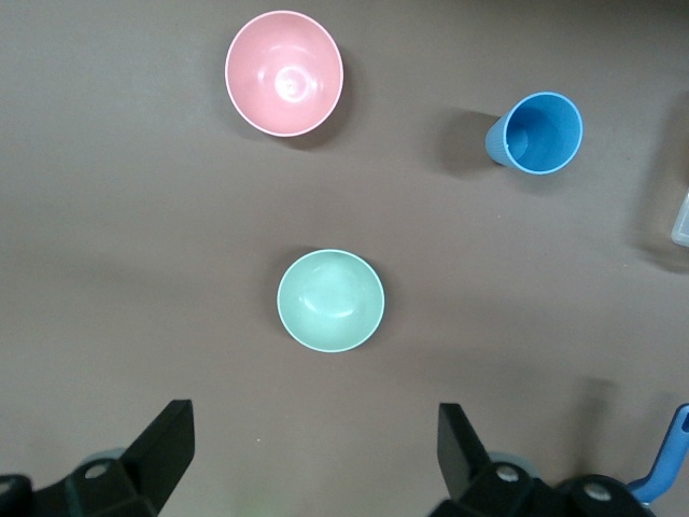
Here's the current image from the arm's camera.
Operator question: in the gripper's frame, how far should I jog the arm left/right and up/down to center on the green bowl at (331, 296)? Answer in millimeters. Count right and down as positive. (-7, 37)
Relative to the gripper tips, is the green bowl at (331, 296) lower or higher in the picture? higher
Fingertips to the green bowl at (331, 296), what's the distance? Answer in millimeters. 407
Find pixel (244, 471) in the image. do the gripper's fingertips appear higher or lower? higher
